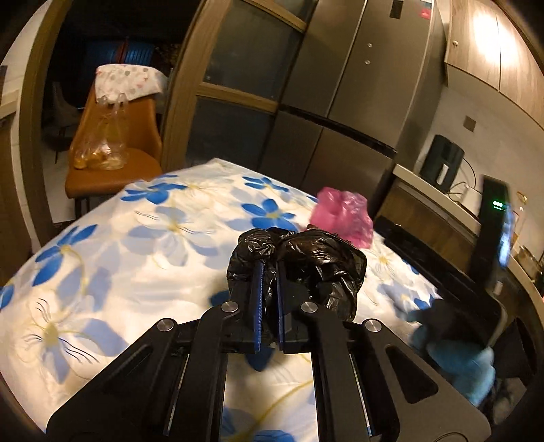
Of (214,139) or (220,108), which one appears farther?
(214,139)

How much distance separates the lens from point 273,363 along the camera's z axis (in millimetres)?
129

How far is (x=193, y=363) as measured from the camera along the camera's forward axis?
0.048 metres

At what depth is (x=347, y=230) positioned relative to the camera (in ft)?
0.885

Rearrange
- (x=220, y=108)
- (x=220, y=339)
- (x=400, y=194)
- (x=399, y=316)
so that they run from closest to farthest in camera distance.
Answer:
1. (x=220, y=339)
2. (x=399, y=316)
3. (x=400, y=194)
4. (x=220, y=108)

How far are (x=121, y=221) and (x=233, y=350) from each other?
211 millimetres

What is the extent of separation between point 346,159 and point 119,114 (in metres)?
0.976

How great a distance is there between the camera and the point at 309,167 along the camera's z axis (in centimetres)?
101.1

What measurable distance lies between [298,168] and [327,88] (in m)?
0.452

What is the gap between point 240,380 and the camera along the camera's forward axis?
0.365ft

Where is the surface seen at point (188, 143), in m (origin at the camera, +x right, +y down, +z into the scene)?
(-0.423, -0.378, 0.978)

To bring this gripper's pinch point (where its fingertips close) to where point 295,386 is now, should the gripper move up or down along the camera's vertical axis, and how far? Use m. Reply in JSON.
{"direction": "down", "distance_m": 0.093}

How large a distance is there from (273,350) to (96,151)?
0.860 meters

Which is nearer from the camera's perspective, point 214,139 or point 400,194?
point 400,194

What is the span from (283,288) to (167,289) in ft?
0.376

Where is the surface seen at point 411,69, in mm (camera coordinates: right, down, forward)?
(583, -602, 533)

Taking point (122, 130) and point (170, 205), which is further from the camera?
point (122, 130)

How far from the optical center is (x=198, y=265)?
0.623 ft

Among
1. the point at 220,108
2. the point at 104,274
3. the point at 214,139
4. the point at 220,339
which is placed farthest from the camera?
the point at 214,139

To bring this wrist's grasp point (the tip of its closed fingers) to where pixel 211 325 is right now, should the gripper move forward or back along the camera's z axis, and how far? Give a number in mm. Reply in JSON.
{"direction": "back", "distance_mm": 64}

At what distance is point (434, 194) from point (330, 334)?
0.932 m

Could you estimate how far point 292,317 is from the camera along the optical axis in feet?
0.252

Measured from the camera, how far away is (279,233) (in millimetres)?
145

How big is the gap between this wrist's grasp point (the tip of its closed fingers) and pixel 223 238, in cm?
12.0

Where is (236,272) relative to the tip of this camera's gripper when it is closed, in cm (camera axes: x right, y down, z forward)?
(-2.2, 0.3, 0.4)

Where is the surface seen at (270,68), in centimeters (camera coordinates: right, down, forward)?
(0.3, -87.8, 100.0)

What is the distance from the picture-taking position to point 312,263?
11.9cm
